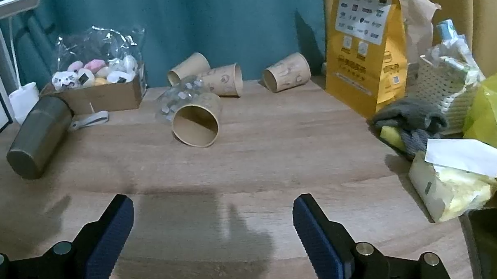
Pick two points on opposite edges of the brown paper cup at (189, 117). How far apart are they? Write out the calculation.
Actual span: about 7.7 cm
Endpoints: (174, 116), (218, 121)
Apparent span = sqrt((218 - 174)^2 + (121 - 116)^2) = 44 px
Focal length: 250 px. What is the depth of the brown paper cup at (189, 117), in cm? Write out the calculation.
Depth = focal length * actual span / apparent span = 250 * 7.7 / 44 = 43.8 cm
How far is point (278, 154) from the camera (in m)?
0.362
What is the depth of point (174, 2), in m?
0.529
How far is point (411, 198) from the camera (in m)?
0.241
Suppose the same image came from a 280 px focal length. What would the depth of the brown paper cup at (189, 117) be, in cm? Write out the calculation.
Depth = focal length * actual span / apparent span = 280 * 7.7 / 44 = 49.0 cm
